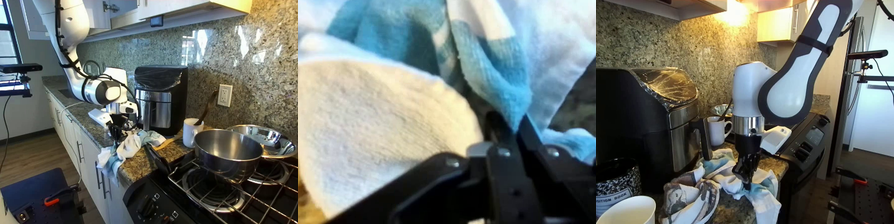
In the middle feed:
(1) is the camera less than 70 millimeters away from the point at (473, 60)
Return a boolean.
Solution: false
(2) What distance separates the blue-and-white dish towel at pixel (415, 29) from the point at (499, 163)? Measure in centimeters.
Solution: About 7.2 centimeters.
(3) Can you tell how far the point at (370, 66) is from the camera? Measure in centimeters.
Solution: It's 15.3 centimeters away.
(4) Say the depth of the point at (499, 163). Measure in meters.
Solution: The point at (499, 163) sits about 0.121 meters away.
